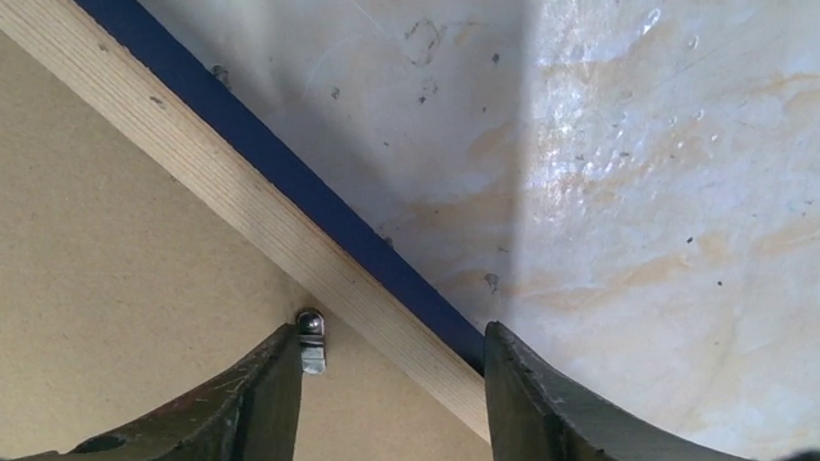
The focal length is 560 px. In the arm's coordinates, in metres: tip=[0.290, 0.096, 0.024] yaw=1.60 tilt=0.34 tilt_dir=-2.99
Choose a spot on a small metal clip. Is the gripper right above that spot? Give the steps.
Small metal clip: pixel (308, 319)
Going straight down, the gripper lands at: (394, 334)
Offset right in the picture ≈ -0.023 m
Offset up in the picture ≈ 0.004 m
Picture right, in the arm's axes = (cos(yaw), sin(yaw)) = (cos(1.60), sin(1.60)) = (-0.029, 1.000)
Picture up, in the arm's axes = (-sin(yaw), cos(yaw)) = (-1.000, -0.029)
Move = offset right * picture right + offset up * picture up = -0.023 * (-0.029, 1.000) + 0.004 * (-1.000, -0.029) = (-0.003, -0.023) m
New position = tip + move = (0.290, 0.096) + (-0.003, -0.023) = (0.287, 0.073) m
Length of the move = sqrt((-0.003)^2 + (-0.023)^2) = 0.023 m
Lined up (within 0.02 m)? 0.023 >= 0.02, so no
